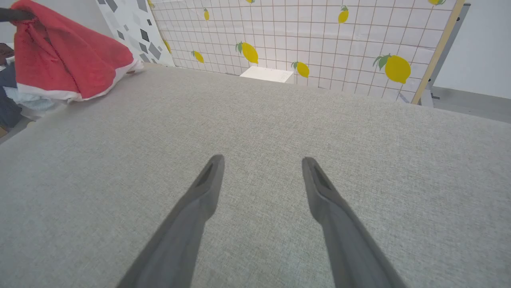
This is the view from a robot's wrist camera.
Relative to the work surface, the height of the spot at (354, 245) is 9.6 cm.
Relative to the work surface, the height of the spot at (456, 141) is 0.0 cm.
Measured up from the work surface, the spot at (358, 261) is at 9.7 cm.
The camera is 16.5 cm above the work surface.
